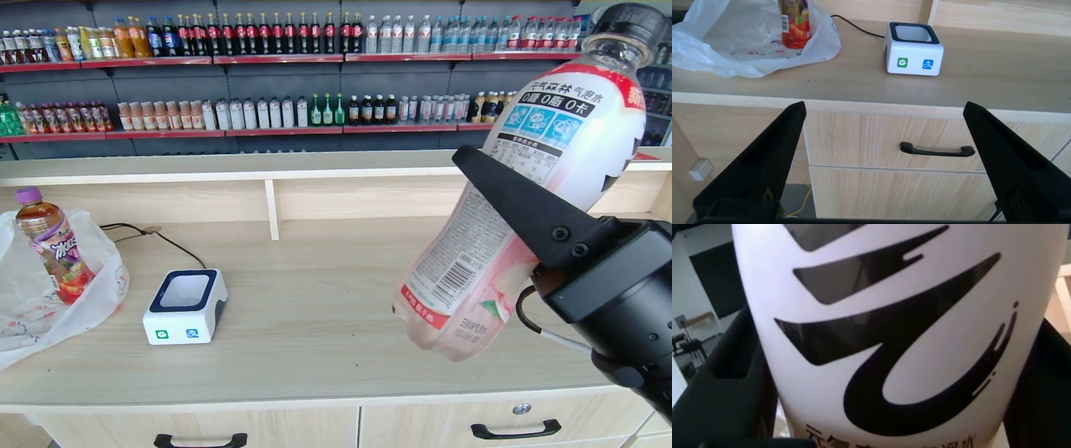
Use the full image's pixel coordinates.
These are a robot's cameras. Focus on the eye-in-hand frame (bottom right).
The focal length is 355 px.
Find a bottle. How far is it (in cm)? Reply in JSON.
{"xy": [903, 276], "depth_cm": 5.8}
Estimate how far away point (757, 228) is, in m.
0.062
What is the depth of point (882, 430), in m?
0.073
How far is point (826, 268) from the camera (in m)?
0.059
